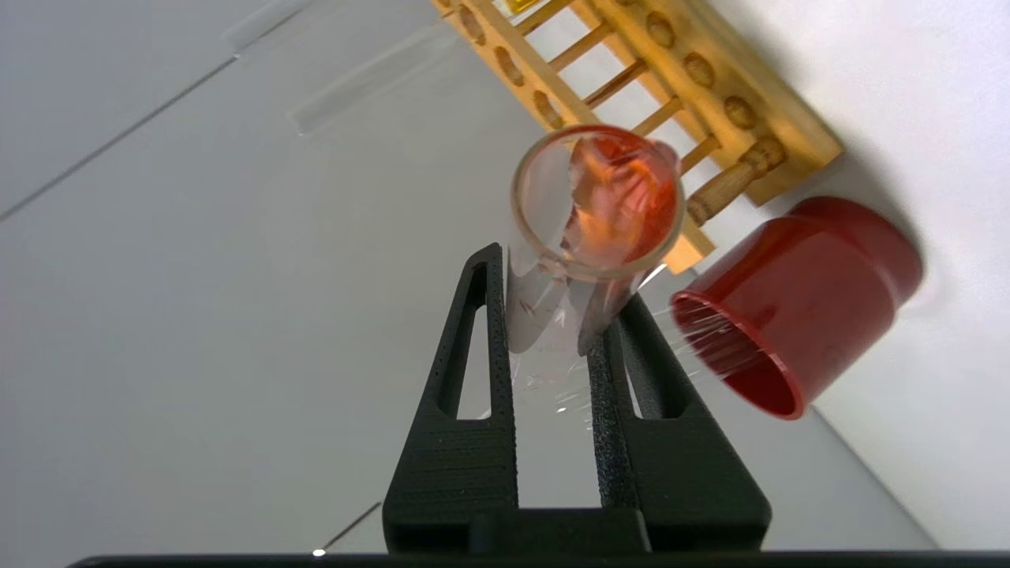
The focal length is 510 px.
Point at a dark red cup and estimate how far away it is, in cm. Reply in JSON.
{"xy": [783, 312], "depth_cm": 22.5}
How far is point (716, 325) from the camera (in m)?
0.285
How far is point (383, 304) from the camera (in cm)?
43.6
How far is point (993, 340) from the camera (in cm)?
23.8
